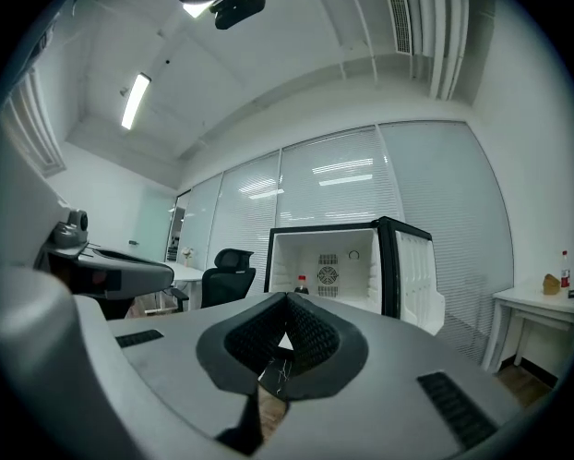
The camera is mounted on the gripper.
the spot at (373, 211) z distance from camera ... 3.2 feet
the spot at (237, 176) depth beyond the spot at (318, 171) ... 1.9 feet
the spot at (208, 272) vs the spot at (220, 151) nearer ... the spot at (208, 272)
depth gap the spot at (168, 149) vs the spot at (248, 286) ... 4.1 feet
